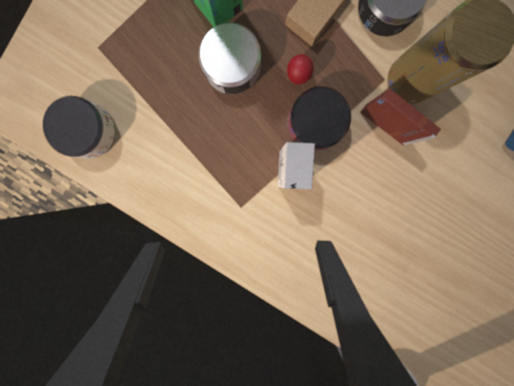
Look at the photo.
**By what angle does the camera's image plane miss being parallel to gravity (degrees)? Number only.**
87

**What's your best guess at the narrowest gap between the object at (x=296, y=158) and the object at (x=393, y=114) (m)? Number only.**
0.11

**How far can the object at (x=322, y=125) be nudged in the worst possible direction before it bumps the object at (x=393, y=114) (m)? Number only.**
0.03

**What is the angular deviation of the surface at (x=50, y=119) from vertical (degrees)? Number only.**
90

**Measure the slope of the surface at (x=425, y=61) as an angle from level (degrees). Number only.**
90

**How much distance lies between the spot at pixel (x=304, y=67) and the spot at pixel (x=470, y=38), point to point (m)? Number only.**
0.17

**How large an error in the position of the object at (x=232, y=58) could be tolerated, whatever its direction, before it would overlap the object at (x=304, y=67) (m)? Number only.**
0.04

